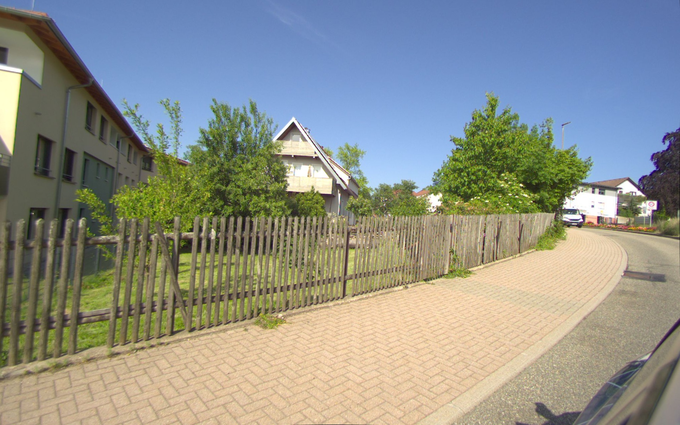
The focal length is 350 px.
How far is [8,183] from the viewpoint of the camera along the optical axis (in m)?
12.1

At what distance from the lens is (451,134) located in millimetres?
18015

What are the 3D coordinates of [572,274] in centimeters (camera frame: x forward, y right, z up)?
(798, 538, -144)

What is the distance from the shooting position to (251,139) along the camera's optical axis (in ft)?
58.2

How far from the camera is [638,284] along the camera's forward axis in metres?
7.16

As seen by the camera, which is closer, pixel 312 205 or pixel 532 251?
pixel 532 251

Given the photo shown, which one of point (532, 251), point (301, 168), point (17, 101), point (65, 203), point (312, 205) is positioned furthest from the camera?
point (301, 168)

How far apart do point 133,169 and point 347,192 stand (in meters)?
22.7

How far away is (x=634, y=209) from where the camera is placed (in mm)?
77661

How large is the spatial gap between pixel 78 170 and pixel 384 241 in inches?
798

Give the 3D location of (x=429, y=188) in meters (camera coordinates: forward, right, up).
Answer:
(72.60, 19.44, 3.94)

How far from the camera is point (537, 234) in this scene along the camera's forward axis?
40.1 feet

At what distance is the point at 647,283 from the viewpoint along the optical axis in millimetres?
7278

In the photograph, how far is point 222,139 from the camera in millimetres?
16888

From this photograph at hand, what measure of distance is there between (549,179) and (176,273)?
1404cm

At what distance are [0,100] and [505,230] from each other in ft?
55.7

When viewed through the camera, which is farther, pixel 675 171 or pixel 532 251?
pixel 675 171

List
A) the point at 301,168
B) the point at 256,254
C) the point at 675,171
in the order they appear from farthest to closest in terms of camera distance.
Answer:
the point at 675,171
the point at 301,168
the point at 256,254

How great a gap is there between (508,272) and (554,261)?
98.3 inches

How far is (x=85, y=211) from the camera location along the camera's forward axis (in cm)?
2184

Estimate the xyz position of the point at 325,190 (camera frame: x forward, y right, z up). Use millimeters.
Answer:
(31778, -874, 1546)

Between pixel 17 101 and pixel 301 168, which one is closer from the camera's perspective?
pixel 17 101

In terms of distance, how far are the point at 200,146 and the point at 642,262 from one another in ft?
60.7
